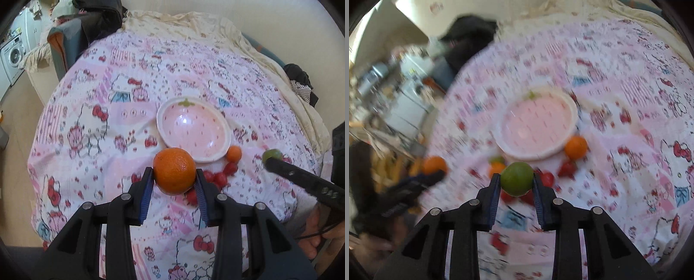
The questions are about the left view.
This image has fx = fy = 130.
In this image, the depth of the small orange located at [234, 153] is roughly 28.8 centimeters.
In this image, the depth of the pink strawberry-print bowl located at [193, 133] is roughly 33.5 centimeters.
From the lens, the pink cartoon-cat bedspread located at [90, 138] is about 24.5 centimeters away.
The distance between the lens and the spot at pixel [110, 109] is 28.1 centimeters.
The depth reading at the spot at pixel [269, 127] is 39.6 centimeters.
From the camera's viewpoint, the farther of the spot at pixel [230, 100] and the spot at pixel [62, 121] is the spot at pixel [230, 100].
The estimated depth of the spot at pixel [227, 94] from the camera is 43.3 centimeters.
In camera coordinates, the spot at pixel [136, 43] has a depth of 52.8 centimeters.
